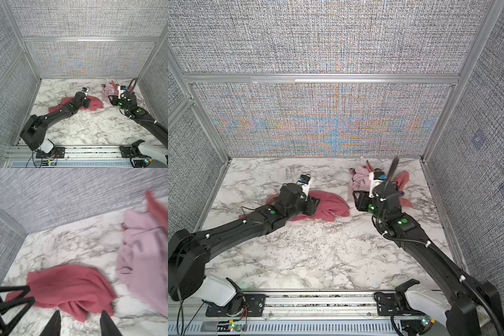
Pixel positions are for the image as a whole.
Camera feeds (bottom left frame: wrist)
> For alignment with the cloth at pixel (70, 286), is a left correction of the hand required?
Yes
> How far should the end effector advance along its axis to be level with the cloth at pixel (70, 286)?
Around 20.8 cm to go.
